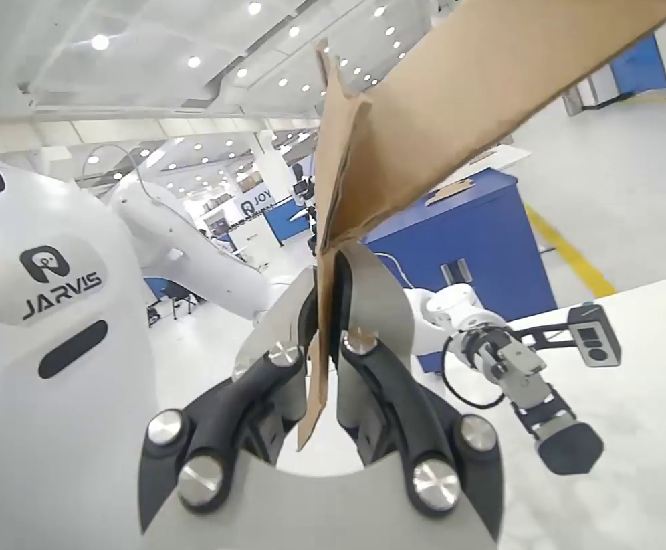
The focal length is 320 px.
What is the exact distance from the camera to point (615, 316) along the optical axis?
1.985 feet

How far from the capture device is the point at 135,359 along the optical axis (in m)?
0.32

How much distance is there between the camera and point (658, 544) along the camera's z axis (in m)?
0.30

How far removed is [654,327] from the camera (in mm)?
543

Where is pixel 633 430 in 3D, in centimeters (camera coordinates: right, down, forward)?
(39.1, 20.2, 41.3)

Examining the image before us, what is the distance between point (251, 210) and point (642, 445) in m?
5.93

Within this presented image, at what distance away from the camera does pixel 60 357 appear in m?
0.24

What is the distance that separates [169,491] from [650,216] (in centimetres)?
314.0

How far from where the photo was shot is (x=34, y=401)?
0.22 metres

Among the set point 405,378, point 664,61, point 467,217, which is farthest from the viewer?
point 664,61

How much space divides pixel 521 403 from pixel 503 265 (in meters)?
1.10

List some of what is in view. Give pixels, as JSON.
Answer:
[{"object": "carton", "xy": [478, 95]}]

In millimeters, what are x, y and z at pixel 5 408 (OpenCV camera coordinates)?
(-234, 97, 204)

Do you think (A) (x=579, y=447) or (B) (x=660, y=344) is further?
(B) (x=660, y=344)

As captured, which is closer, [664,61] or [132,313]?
[132,313]

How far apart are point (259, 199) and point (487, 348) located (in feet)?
19.34

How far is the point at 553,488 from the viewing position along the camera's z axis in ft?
1.29

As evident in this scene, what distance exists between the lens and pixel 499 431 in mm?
497
